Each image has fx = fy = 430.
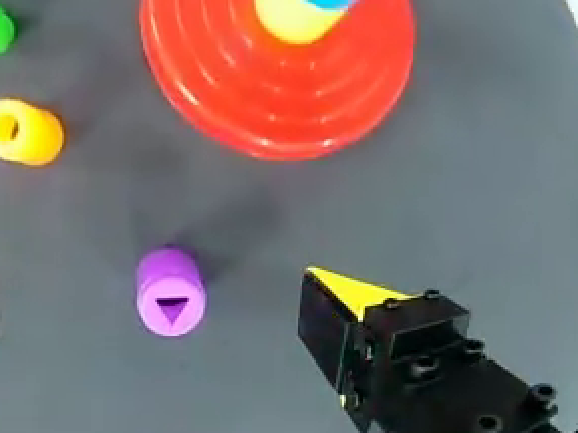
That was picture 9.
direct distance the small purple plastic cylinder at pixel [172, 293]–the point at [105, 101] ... 11 cm
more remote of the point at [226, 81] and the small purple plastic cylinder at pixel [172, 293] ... The point at [226, 81]
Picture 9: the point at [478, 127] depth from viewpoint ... 28 cm
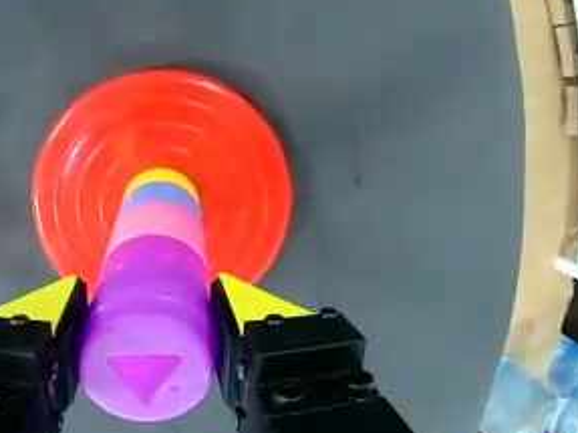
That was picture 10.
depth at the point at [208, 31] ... 25 cm
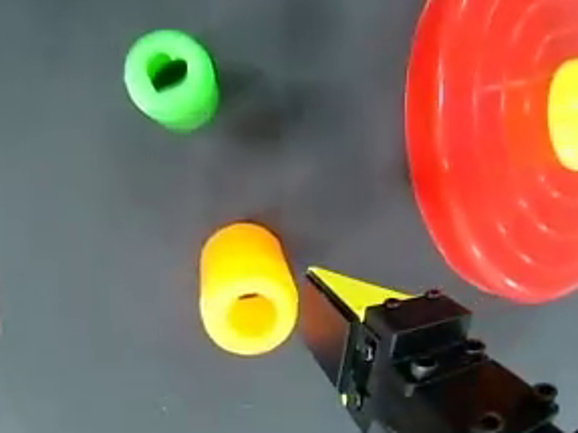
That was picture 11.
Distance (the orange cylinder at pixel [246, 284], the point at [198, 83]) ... 5 cm
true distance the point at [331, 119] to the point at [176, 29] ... 7 cm
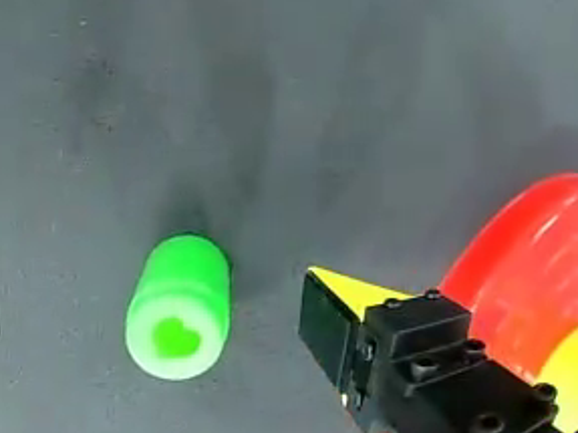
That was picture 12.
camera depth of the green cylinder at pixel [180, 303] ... 8 cm
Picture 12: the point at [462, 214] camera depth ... 15 cm
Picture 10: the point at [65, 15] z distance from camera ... 23 cm
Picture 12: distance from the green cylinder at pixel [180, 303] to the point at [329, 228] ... 7 cm
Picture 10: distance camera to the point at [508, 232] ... 36 cm
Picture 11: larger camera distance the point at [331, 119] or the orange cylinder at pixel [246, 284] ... The point at [331, 119]
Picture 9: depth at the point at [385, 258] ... 27 cm
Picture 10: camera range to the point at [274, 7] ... 26 cm
